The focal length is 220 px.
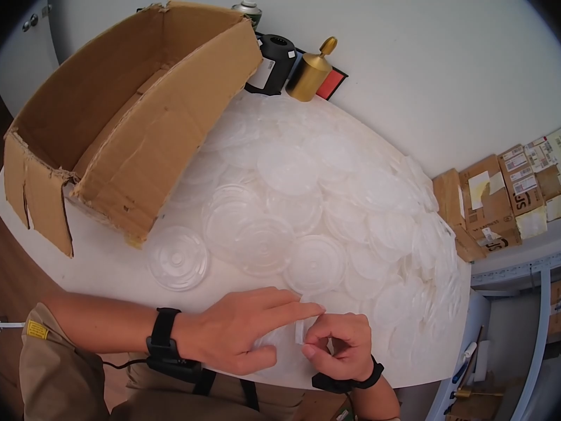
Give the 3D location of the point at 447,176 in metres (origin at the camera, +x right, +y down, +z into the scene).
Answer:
(0.504, -0.109, 0.505)

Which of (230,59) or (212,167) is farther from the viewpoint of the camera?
(212,167)

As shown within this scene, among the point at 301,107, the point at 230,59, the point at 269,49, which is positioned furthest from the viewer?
the point at 301,107

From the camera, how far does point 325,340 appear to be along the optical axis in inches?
9.05

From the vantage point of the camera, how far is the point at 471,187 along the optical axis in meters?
0.424

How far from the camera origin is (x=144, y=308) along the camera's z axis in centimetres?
19.1

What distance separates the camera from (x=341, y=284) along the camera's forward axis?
1.064 feet

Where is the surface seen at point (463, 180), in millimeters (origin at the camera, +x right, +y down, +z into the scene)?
(535, -97, 461)

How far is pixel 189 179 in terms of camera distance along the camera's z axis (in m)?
0.276

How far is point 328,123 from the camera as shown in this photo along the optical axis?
1.309ft

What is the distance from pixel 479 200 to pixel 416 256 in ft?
0.990

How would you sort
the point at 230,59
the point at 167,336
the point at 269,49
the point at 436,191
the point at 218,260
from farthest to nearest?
1. the point at 436,191
2. the point at 269,49
3. the point at 218,260
4. the point at 230,59
5. the point at 167,336

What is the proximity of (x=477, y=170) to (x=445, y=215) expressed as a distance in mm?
185

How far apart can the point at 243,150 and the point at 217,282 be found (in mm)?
191

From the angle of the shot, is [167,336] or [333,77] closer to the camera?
[167,336]

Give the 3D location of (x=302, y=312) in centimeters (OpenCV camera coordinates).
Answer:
(2.3, 10.6, 20.6)

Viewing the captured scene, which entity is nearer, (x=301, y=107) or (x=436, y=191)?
(x=301, y=107)

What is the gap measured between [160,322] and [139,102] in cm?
22.4

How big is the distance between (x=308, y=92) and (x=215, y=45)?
0.954ft

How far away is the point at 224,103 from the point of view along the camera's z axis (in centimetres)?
23.6

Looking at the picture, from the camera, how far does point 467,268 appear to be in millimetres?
513

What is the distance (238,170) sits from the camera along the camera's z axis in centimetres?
30.1

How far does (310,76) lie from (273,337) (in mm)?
468
